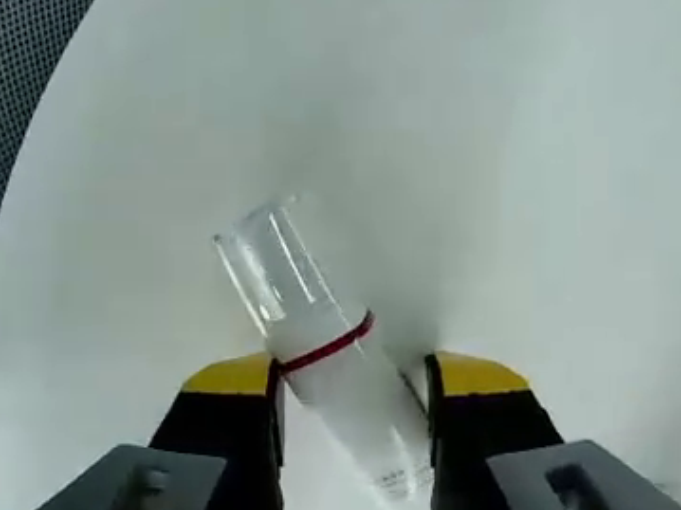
1. the depth at the point at 653,304?
123 mm.
2. Tell me the distance from the viewpoint to the white table at 541,171.
121 mm.
3. Estimate the distance that separates the white table at 541,171 and the point at 530,351.
62 mm.
4. At what distance from the camera does the point at 530,351 appear?
126 mm.
5. Depth reading at the point at 365,440?
117 mm.
